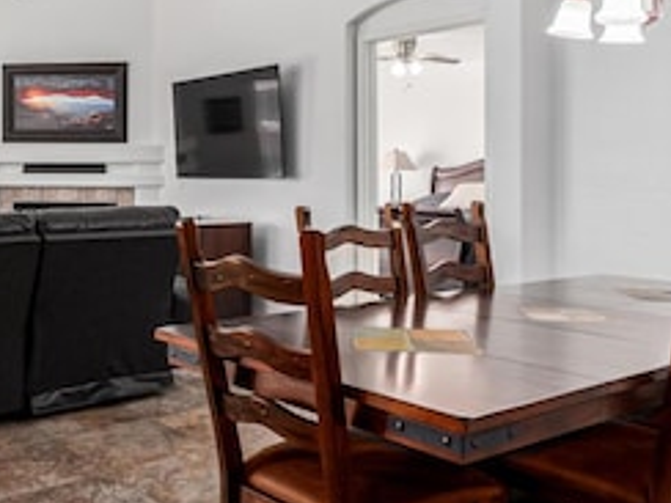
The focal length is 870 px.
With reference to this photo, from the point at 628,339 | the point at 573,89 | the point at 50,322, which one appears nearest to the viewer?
the point at 628,339

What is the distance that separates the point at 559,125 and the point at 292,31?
221cm

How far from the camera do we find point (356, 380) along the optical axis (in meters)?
1.84

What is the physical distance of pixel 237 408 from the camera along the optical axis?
202 cm

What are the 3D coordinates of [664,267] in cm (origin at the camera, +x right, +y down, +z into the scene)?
(151, 5, 449)

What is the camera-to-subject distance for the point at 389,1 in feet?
17.5

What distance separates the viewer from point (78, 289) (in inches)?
153

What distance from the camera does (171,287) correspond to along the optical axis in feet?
14.0

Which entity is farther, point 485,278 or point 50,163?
point 50,163

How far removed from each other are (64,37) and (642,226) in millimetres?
4968

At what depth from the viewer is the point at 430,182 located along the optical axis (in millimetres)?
7391

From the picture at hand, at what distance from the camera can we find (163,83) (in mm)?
7464

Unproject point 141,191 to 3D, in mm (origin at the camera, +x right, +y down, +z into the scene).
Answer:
(-1683, -521, 7402)

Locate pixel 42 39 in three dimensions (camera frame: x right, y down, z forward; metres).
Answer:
(-2.54, -1.83, 7.17)

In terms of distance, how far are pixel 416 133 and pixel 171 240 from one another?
11.7 ft

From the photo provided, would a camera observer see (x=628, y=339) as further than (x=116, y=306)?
No

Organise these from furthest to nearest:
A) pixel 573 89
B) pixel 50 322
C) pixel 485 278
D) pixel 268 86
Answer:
pixel 268 86 → pixel 573 89 → pixel 50 322 → pixel 485 278

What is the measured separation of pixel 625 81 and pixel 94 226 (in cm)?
266

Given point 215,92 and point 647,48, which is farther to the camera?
point 215,92

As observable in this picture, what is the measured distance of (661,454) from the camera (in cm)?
206

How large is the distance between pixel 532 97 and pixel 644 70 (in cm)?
54

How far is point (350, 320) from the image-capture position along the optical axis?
251 centimetres

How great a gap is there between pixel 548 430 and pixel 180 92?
573cm
